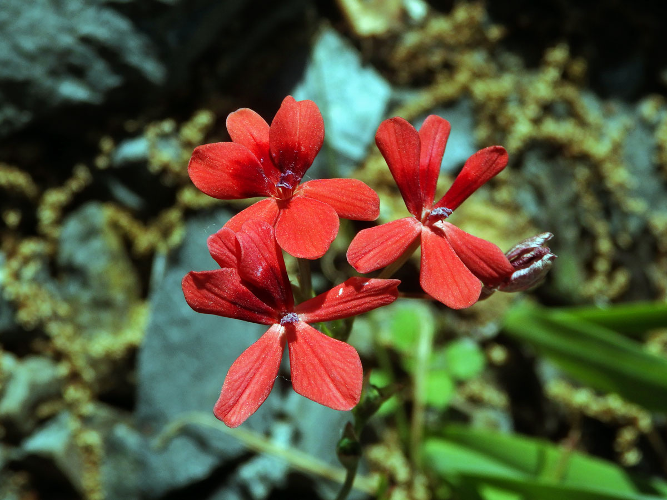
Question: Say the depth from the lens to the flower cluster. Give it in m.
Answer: 0.084

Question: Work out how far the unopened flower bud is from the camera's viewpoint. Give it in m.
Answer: 0.091

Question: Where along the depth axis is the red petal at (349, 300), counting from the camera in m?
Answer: 0.084

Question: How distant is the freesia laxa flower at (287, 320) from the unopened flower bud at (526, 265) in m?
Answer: 0.029

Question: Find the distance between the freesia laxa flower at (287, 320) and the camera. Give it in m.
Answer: 0.086

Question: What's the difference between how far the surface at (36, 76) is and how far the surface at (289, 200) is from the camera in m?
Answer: 0.047

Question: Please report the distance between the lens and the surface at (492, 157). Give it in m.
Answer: 0.091

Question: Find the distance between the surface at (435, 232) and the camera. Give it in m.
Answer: 0.090

